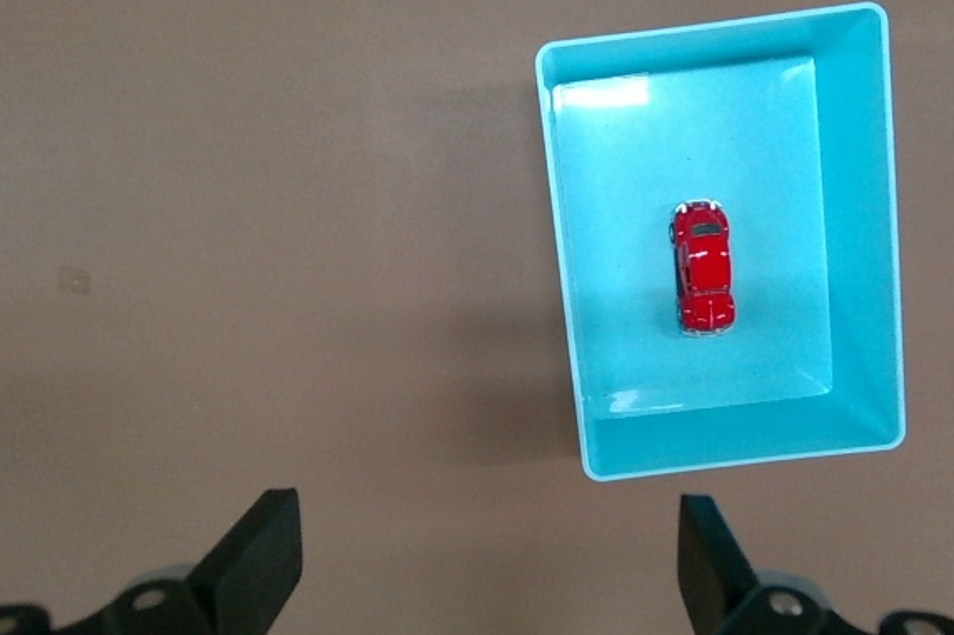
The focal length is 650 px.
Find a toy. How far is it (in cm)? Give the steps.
Location: (702, 267)
Opposite edges: (699, 202), (707, 332)
Size in the image = √((707 - 699)² + (332 - 202)²) = 130 px
Physical size ≈ 10.8 cm
Depth = focal length · physical size / size in the image = 650 · 10.8 / 130 = 54.0 cm
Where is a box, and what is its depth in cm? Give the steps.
Location: (859, 207)
Opposite edges: (709, 24), (759, 463)
Size in the image = √((759 - 709)² + (463 - 24)²) = 442 px
Physical size ≈ 33.1 cm
Depth = focal length · physical size / size in the image = 650 · 33.1 / 442 = 48.7 cm
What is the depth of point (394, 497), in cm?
59.4
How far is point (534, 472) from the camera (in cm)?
58.8
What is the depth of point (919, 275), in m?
0.557
